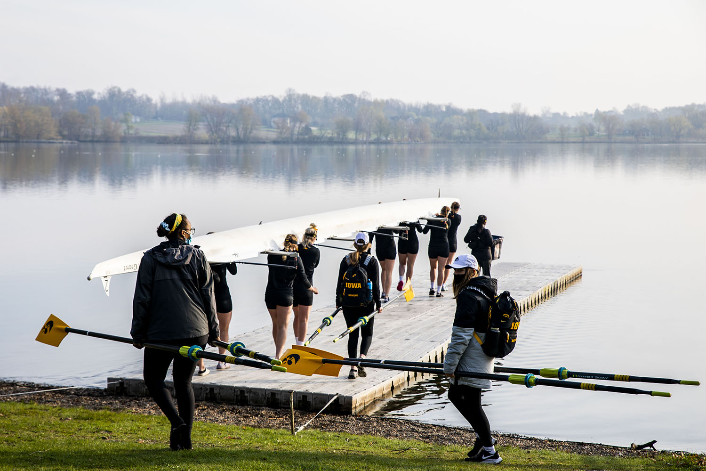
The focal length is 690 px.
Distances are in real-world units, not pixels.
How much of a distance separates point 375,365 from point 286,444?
58.4 inches

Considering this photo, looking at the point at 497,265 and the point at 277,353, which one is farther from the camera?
the point at 497,265

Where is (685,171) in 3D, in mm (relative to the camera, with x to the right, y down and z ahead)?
(31747, -6125, 66062)

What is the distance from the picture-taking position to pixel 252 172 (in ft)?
203

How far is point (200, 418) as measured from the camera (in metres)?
8.38

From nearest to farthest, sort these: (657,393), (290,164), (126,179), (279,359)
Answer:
(657,393) < (279,359) < (126,179) < (290,164)

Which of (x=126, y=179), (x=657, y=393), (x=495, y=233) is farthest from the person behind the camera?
(x=126, y=179)

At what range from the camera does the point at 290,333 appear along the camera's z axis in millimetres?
12000

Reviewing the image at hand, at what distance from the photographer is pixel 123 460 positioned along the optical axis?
18.8 feet

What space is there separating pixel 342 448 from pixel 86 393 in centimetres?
475

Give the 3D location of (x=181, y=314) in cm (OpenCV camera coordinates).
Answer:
(-139, 64, 563)

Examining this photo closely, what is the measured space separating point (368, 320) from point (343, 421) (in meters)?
1.35

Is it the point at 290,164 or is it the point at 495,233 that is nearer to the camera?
the point at 495,233

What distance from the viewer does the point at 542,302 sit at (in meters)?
17.4

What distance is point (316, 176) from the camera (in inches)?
2263

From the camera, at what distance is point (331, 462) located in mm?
6078

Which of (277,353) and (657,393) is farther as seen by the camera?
(277,353)

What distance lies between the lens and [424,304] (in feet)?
47.9

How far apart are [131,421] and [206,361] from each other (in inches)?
100

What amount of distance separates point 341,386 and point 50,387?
4.72 metres

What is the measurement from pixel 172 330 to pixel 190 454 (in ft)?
3.66

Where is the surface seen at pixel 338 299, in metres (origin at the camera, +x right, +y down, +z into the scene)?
(-0.19, 0.84, 9.10)

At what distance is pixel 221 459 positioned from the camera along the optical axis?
19.1ft
